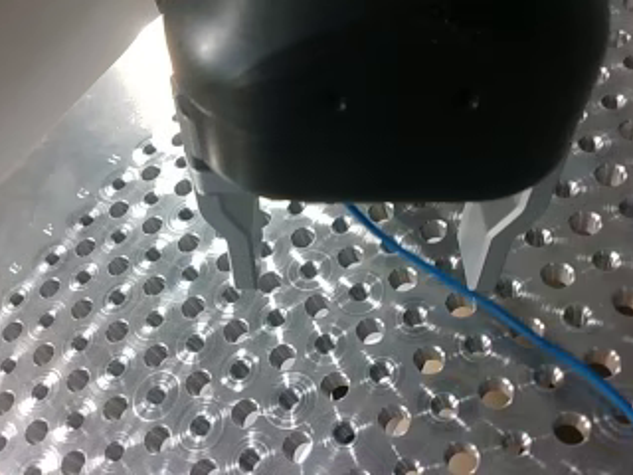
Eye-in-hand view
Let me know the depth of the surface at (90, 143). The surface at (90, 143) sits about 0.273m away.
What is the distance between the camera and the surface at (632, 54)? Its depth is about 0.214m.
In this image, which is closer: the surface at (493, 361) or the surface at (184, 295)? The surface at (493, 361) is nearer.
